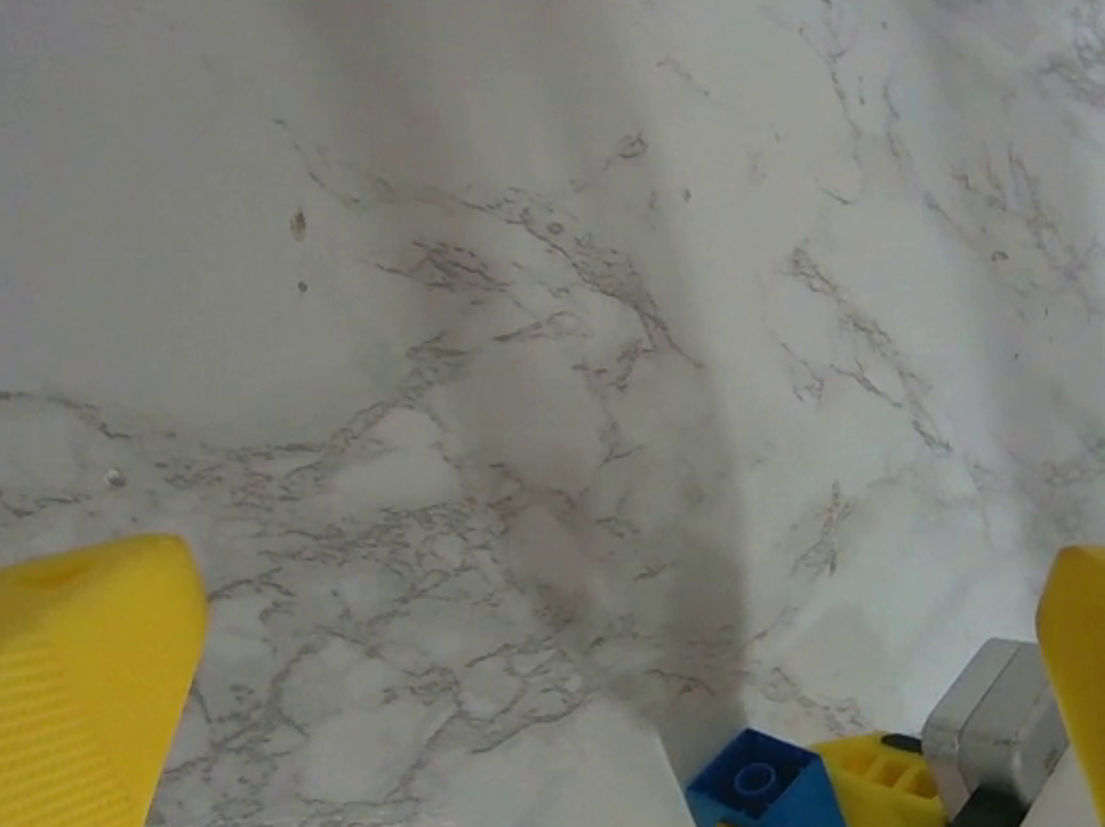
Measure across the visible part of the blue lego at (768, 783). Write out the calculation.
Real size ~ 4.3 cm
Edge pixels: (692, 783), (830, 783)
Apparent size = 830 - 692 = 138 px
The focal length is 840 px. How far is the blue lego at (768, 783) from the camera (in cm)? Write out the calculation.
Distance from the camera = focal length * real size / apparent size = 840 * 4.3 / 138 = 26.2 cm
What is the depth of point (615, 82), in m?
0.283
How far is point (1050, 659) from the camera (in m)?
0.093
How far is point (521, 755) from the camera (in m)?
0.237
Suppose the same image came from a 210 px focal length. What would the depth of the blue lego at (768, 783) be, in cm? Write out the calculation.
Distance from the camera = focal length * real size / apparent size = 210 * 4.3 / 138 = 6.5 cm
